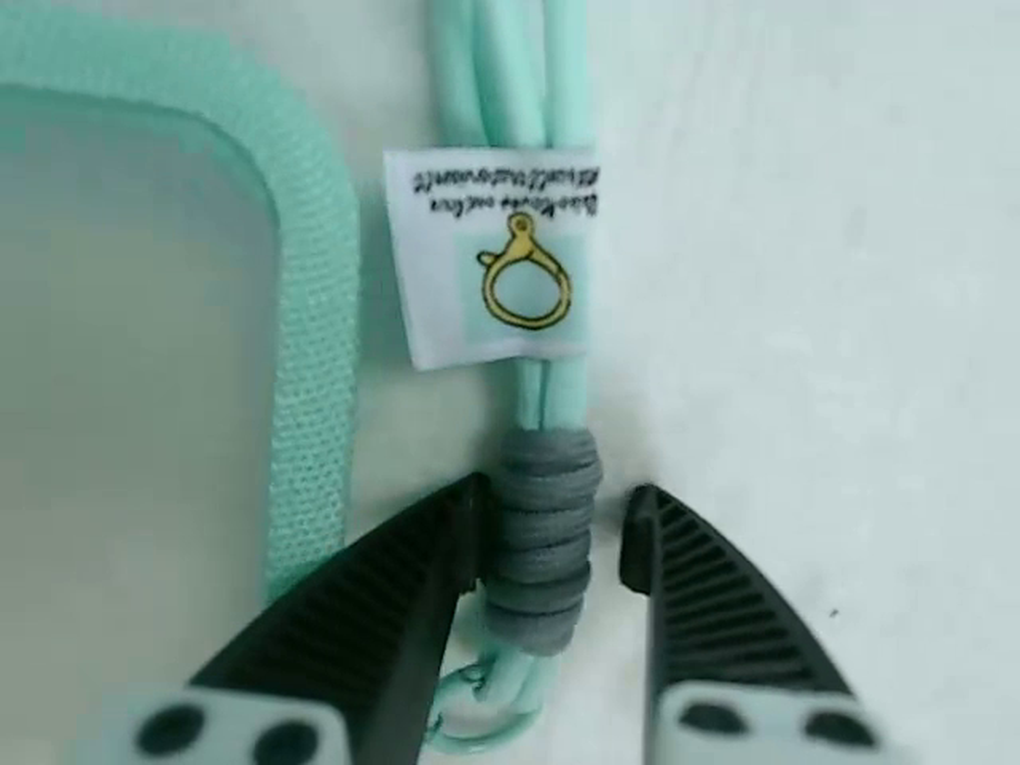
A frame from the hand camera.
longest extent of the grey wrap (centimetres): 4
the grey wrap depth (from camera) (centimetres): 12
